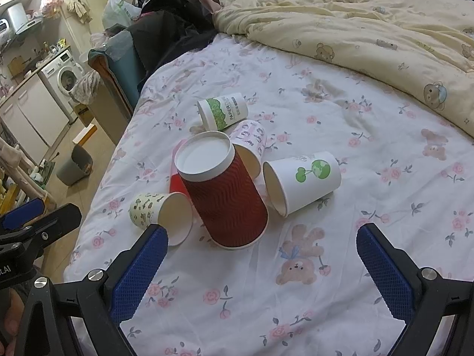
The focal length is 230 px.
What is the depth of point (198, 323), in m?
0.203
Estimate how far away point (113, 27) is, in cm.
75.6
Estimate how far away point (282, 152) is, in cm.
36.6
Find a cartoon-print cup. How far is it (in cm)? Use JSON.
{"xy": [294, 182], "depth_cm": 24.9}
